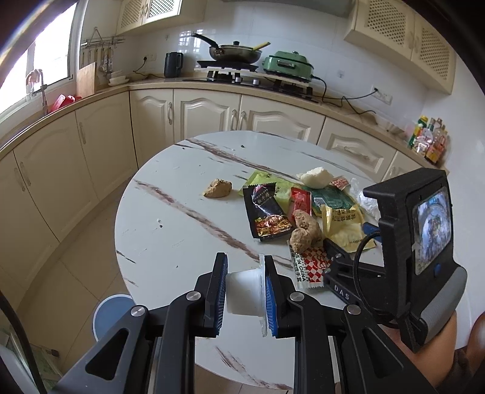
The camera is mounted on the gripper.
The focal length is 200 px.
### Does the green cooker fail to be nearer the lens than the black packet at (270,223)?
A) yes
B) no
A) yes

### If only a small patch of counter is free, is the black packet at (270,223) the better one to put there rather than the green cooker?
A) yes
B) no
A) yes

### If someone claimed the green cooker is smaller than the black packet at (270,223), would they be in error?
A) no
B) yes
B) yes

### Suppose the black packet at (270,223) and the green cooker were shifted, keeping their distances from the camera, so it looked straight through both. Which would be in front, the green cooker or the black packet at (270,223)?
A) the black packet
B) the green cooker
A) the black packet

